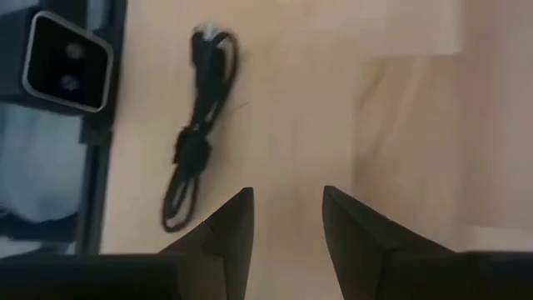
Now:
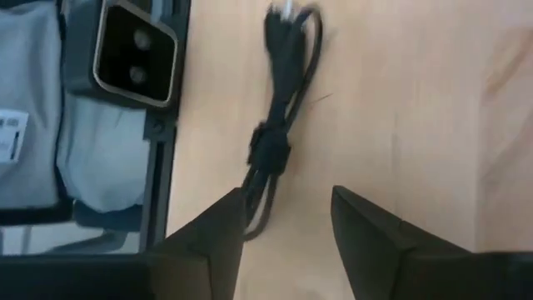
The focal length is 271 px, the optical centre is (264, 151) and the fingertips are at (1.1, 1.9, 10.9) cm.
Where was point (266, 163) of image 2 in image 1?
[191, 163]
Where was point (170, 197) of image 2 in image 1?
[106, 199]
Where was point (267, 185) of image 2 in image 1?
[191, 183]
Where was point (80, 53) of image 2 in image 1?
[9, 60]
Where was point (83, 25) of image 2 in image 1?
[10, 34]
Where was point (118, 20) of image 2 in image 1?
[49, 32]
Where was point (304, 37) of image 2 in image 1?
[223, 55]
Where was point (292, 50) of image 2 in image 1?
[209, 65]
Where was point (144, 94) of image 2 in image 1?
[78, 101]
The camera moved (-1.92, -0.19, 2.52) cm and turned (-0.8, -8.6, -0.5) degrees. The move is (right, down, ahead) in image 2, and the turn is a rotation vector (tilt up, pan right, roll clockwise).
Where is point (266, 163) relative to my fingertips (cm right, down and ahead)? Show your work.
Match in image 1: (191, 163)
Lens distortion: small
With the camera's turn undone = (191, 163) rotated by (0.8, 8.6, 0.5) degrees = (233, 158)
Parallax in x = 233 - 266 = -33 px
Pixels from centre = 233 - 264 = -31 px
Depth = (focal length · move right - pixels from centre · move ahead) / parallax = (271 · (-1.92) - (-31) · 2.52) / (-33) = (-520.32 - (-78.12)) / (-33) = -442.2 / (-33) = 13.4 cm
Right of the camera = (x - centre x) · depth / focal length = (266 - 264) · 13.4 / 271 = 0.1 cm
Down from the camera = (y - centre y) · depth / focal length = (163 - 151) · 13.4 / 271 = 0.6 cm
Offset = (right, down, depth) - fingertips = (0.1, 0.6, 13.4) - (1.1, 1.9, 10.9) = (-1.0, -1.3, 2.5) cm
Is that point where the fingertips would close? no
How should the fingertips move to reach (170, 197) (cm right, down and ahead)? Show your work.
Match in image 1: (106, 199)
Lens distortion: small
With the camera's turn undone = (106, 199) rotated by (0.8, 8.6, 0.5) degrees = (156, 191)
Parallax in x = 156 - 170 = -14 px
Pixels from centre = 156 - 264 = -108 px
Depth = (focal length · move right - pixels from centre · move ahead) / parallax = (271 · (-1.92) - (-108) · 2.52) / (-14) = (-520.32 - (-272.16)) / (-14) = -248.16 / (-14) = 17.7 cm
Right of the camera = (x - centre x) · depth / focal length = (170 - 264) · 17.7 / 271 = -6.1 cm
Down from the camera = (y - centre y) · depth / focal length = (197 - 151) · 17.7 / 271 = 3.0 cm
Offset = (right, down, depth) - fingertips = (-6.1, 3.0, 17.7) - (1.1, 1.9, 10.9) = (-7.2, 1.1, 6.8) cm
Is that point where the fingertips would close? no
